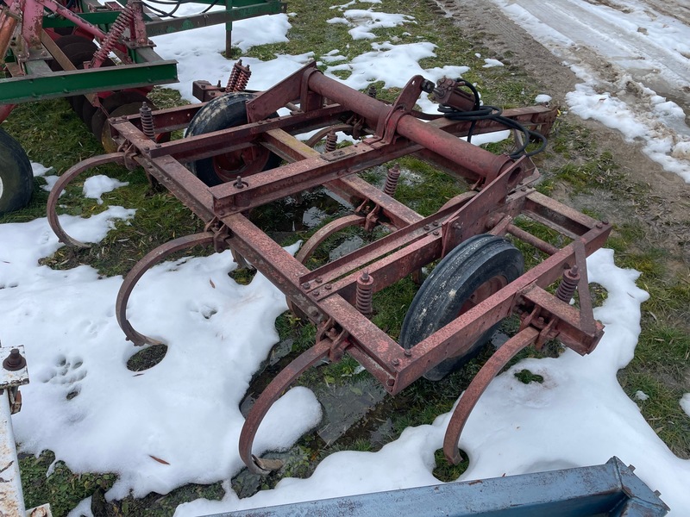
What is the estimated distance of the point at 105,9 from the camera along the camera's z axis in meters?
5.83

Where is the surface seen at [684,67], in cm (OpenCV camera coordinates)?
(470, -265, 745)

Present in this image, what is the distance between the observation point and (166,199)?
4648 millimetres

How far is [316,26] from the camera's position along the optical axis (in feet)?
28.1

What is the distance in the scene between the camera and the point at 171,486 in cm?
265

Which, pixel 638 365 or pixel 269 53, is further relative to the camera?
pixel 269 53

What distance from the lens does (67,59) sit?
5.02m

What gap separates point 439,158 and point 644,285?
1.85m

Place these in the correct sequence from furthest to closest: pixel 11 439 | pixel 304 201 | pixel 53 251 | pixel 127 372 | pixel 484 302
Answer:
pixel 304 201 → pixel 53 251 → pixel 127 372 → pixel 484 302 → pixel 11 439

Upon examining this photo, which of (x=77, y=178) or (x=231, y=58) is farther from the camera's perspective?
(x=231, y=58)

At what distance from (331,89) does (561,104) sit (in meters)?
3.75

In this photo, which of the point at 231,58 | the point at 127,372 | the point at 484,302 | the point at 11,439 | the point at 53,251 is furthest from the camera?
the point at 231,58

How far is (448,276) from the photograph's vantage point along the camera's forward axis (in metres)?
2.76

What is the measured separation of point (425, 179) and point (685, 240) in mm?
2280

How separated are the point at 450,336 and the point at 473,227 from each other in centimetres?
94

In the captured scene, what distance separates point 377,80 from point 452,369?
4699 mm

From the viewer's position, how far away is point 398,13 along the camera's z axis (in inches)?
363

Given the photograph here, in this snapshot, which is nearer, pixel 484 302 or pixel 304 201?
pixel 484 302

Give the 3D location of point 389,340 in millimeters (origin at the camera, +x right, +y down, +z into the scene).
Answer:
(197, 365, 2379)

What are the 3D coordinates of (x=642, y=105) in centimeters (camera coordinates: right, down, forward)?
(360, -185, 650)

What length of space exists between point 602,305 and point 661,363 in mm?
549

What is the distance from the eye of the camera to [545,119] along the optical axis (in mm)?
5293

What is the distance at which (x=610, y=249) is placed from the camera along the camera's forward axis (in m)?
4.44
